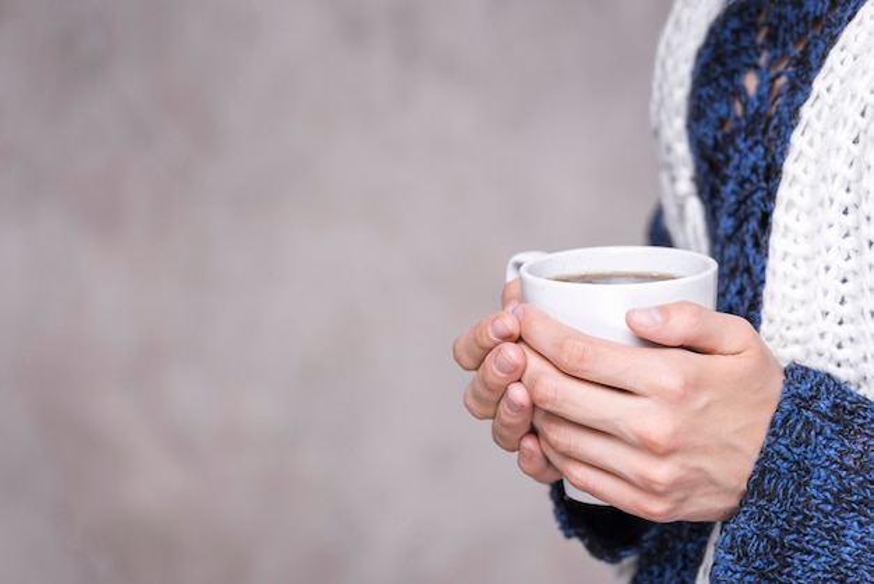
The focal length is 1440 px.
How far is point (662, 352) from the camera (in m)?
0.647
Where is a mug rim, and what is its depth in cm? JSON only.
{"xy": [619, 252], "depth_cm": 70.6}
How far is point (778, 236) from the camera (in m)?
0.714
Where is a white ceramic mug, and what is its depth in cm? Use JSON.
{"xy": [610, 296], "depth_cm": 64.7}
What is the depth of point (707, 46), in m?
0.799
